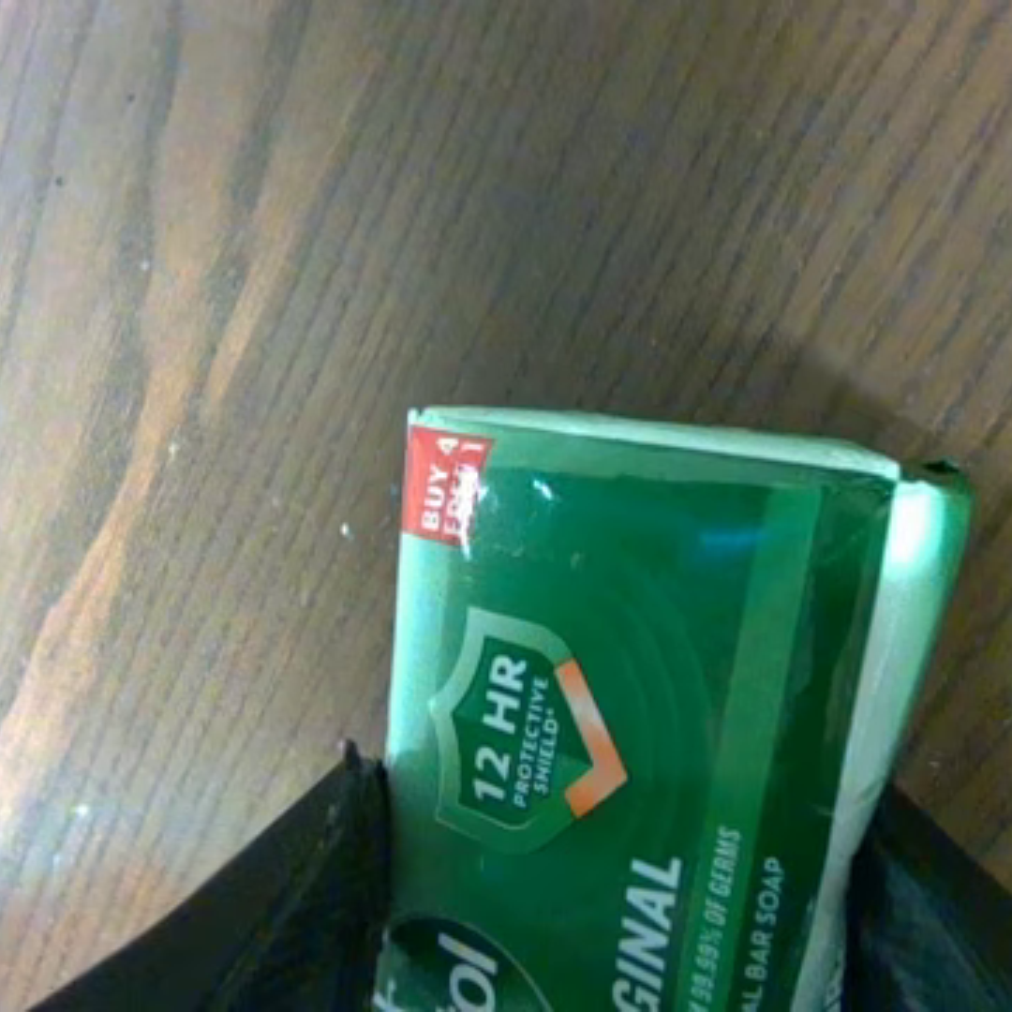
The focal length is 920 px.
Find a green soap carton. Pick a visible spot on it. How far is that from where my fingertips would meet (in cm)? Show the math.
Where the fingertips would meet: pixel (605, 836), depth ≈ 9.5 cm
Green soap carton: pixel (645, 701), depth ≈ 7.6 cm
Forward = object depth - fingertip depth = 7.6 - 9.5 = -1.9 cm
Right of the fingertips ≈ 0.3 cm
Down from the fingertips ≈ -1.8 cm
Total distance = √(forward² + right² + down²) = √((-1.9)² + 0.3² + (-1.8)²) = 2.6 cm
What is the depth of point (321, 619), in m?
0.132
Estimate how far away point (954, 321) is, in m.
0.092
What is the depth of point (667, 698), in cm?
7.5
